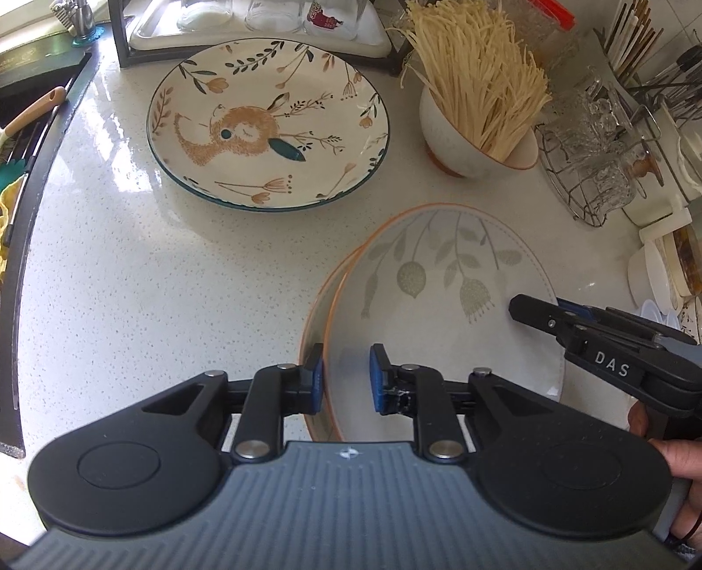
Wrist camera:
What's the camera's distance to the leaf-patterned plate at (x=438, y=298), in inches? 8.1
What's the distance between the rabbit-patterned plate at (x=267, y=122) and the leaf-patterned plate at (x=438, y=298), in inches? 7.2
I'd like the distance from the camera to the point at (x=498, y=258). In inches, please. 8.3
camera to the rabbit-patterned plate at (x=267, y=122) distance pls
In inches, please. 9.1
